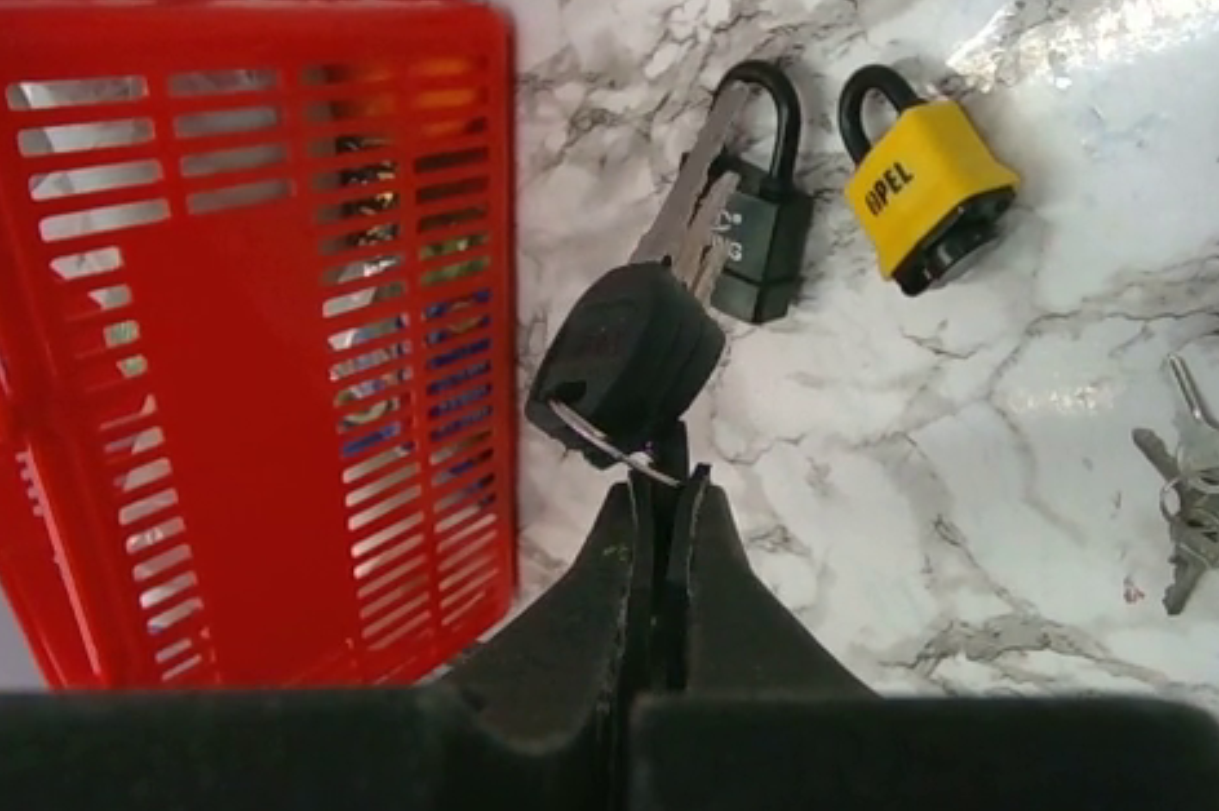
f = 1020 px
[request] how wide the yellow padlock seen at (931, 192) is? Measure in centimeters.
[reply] Approximately 5 cm.
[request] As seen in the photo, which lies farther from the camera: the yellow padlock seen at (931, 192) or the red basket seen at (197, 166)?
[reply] The red basket.
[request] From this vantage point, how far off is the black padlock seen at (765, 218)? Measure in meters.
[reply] Approximately 0.35 m.
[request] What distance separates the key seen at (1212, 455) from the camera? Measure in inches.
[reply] Approximately 11 in.
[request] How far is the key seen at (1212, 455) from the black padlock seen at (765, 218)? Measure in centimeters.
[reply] Approximately 16 cm.
